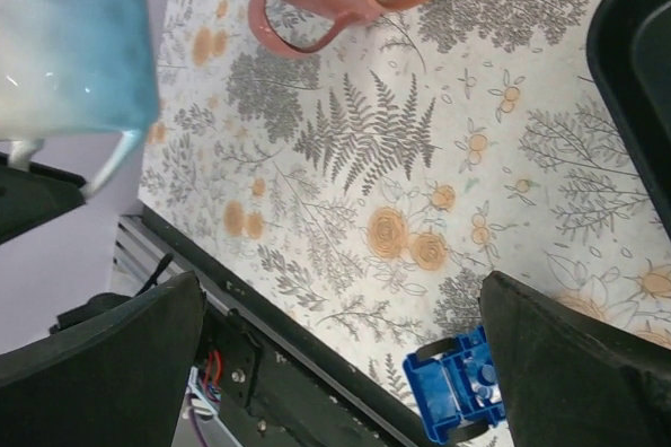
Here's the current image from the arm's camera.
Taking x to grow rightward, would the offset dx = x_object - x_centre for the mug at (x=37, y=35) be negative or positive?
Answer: Negative
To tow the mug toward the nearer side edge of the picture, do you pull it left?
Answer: Yes
